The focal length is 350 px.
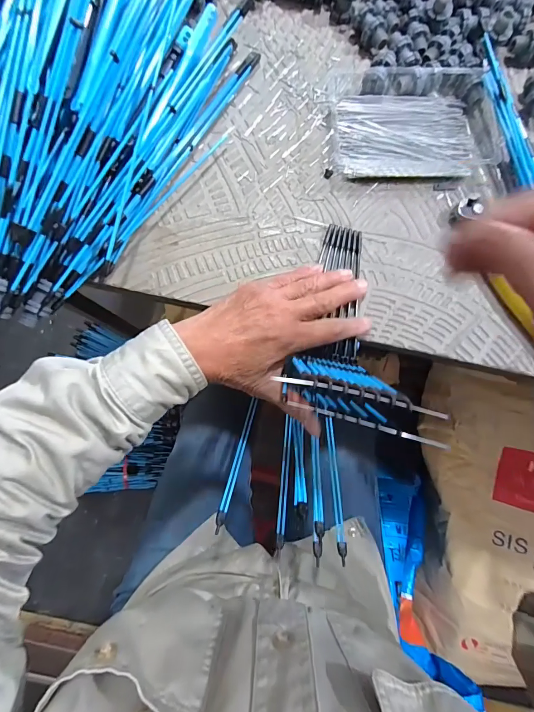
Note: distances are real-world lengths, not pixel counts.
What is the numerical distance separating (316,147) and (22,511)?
371mm

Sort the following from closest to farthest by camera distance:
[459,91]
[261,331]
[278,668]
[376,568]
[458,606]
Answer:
[278,668], [261,331], [459,91], [376,568], [458,606]

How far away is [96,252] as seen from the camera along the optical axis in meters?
0.28

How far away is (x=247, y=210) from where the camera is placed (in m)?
0.32

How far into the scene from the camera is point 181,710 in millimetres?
169

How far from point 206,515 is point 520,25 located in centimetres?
63.5

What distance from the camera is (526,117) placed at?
338mm

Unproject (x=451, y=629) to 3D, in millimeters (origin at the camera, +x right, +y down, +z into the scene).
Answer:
(417, 619, 782)

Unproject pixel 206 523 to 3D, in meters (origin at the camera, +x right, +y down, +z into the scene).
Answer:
(-0.080, 0.219, 0.453)

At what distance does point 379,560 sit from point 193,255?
0.43 m

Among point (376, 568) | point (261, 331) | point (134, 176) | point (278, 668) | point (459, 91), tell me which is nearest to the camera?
point (278, 668)

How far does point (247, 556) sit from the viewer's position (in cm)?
37.8

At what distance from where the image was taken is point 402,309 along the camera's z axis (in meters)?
0.31

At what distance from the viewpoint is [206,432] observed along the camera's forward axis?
490mm

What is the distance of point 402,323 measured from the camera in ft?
1.00

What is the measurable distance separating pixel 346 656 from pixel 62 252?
34.3cm

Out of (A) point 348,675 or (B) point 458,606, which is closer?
(A) point 348,675

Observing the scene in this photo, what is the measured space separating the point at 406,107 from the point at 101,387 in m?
0.37

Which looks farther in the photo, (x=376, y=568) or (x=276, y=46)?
(x=376, y=568)

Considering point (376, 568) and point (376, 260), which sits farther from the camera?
point (376, 568)

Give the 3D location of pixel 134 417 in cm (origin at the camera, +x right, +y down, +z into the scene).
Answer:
(-9.3, 4.3, 24.3)

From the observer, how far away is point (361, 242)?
0.31 metres

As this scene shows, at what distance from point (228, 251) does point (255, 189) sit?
65 millimetres
